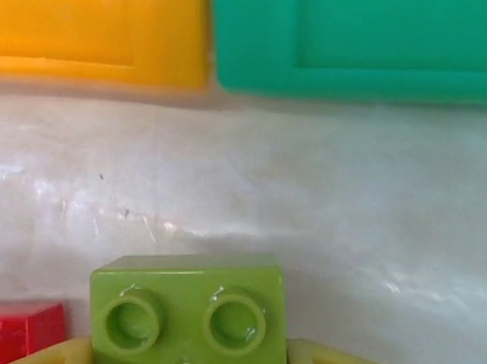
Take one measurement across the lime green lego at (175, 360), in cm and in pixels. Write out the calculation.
Actual size ≈ 3.1 cm
Edges: (94, 360), (286, 360)
Size in the image = 286 − 94 = 192 px
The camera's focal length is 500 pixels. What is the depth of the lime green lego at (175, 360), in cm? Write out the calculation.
Depth = focal length × actual size / size in the image = 500 × 3.1 / 192 = 8.1 cm
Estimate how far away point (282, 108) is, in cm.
13.4
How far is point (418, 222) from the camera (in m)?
0.126
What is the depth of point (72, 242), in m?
0.143
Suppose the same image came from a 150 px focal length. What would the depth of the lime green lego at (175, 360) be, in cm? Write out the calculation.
Depth = focal length × actual size / size in the image = 150 × 3.1 / 192 = 2.4 cm
